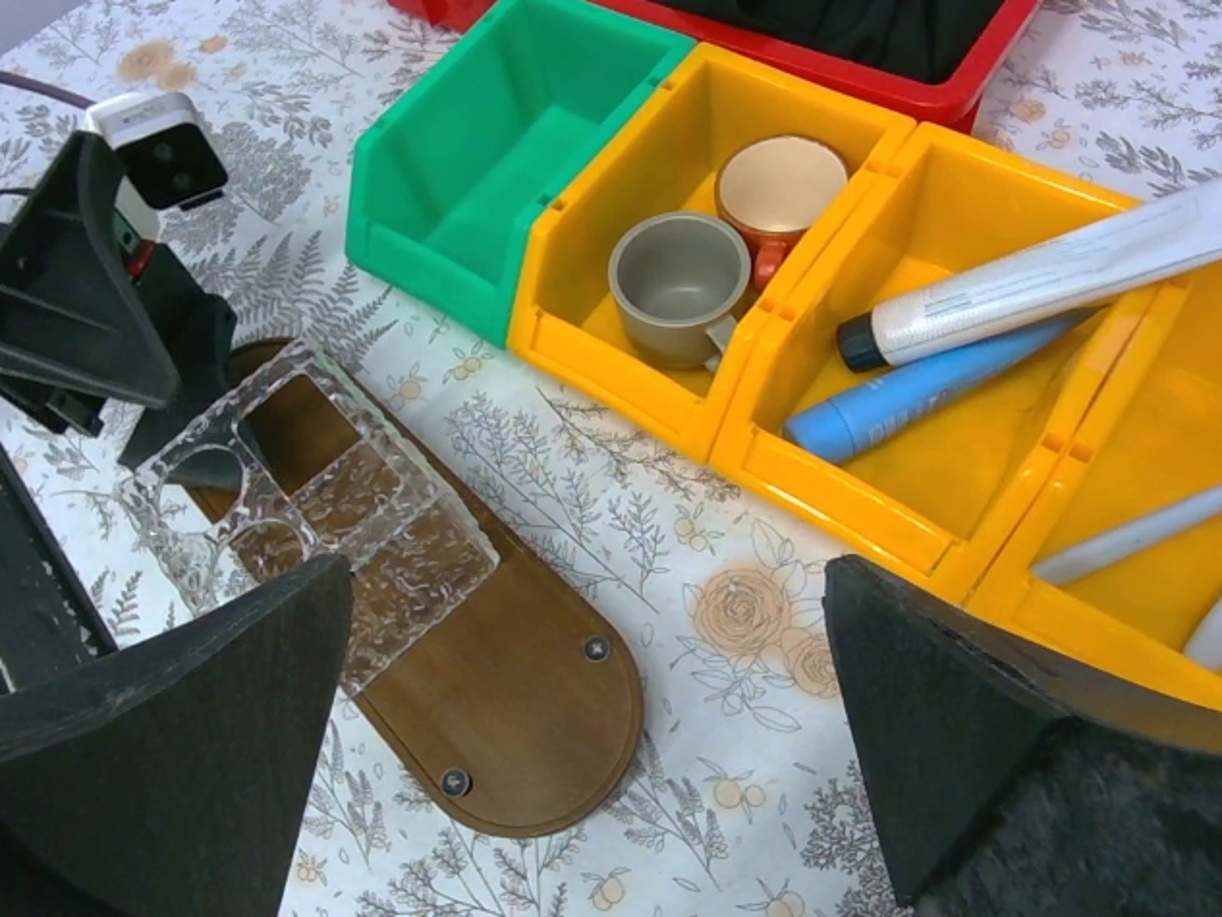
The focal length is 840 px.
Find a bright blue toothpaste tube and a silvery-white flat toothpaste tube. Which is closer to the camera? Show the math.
Bright blue toothpaste tube: pixel (923, 385), depth ≈ 36.8 cm
Silvery-white flat toothpaste tube: pixel (1078, 261), depth ≈ 33.1 cm
Depths: 33.1 < 36.8
Closer: silvery-white flat toothpaste tube
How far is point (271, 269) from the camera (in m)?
0.511
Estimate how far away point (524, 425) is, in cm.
43.2
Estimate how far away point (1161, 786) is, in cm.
6.2
